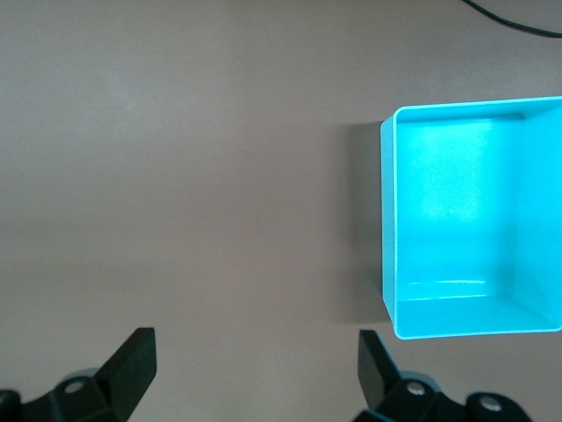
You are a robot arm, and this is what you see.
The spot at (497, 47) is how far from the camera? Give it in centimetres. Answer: Approximately 48.9 centimetres
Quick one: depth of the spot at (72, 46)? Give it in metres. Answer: Approximately 0.501 metres
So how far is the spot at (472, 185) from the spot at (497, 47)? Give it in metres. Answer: Approximately 0.199 metres
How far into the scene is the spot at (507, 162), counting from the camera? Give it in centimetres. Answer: Approximately 51.0 centimetres
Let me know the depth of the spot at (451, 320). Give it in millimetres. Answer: Approximately 481 millimetres
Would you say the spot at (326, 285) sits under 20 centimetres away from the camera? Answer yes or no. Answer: No
